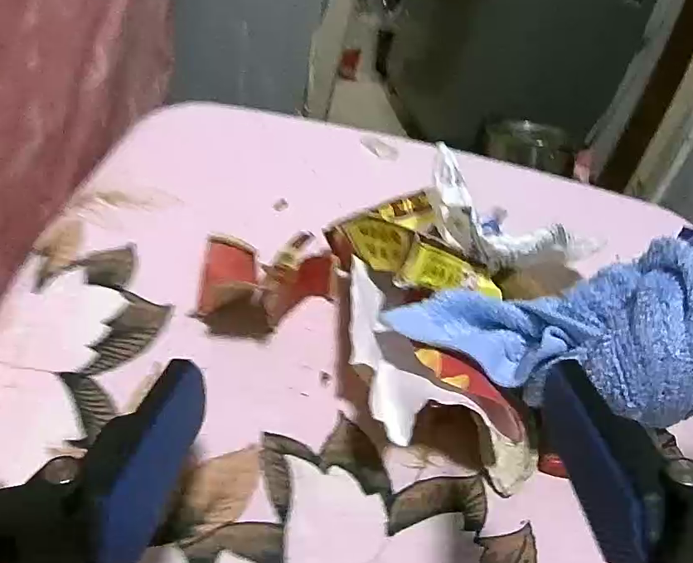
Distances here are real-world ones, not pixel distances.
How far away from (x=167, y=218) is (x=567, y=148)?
3.358 ft

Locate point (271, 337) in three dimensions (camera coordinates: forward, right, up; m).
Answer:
(0.194, -0.029, -0.022)

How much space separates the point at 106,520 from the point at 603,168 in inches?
47.55

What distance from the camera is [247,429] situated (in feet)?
0.532

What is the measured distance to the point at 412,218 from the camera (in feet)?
0.712

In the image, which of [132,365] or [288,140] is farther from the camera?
[288,140]

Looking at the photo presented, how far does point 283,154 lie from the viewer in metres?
0.290

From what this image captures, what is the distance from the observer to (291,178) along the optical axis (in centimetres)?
27.5

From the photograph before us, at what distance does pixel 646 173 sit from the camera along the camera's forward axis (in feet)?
3.040

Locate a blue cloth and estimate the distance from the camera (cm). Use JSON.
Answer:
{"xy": [641, 320], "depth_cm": 14.4}

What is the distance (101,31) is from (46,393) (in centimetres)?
25.9

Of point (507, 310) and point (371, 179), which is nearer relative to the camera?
point (507, 310)

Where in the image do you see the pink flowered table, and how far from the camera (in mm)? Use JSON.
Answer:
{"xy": [268, 187], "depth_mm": 264}

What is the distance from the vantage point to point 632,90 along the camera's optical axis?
3.600 ft

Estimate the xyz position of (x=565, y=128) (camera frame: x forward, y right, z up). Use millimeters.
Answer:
(1229, 588, 401)

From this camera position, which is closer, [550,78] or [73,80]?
[73,80]

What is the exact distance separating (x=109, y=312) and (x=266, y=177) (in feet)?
0.407

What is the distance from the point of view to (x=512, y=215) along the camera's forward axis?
0.997 ft

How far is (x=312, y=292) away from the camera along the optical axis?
0.211 metres
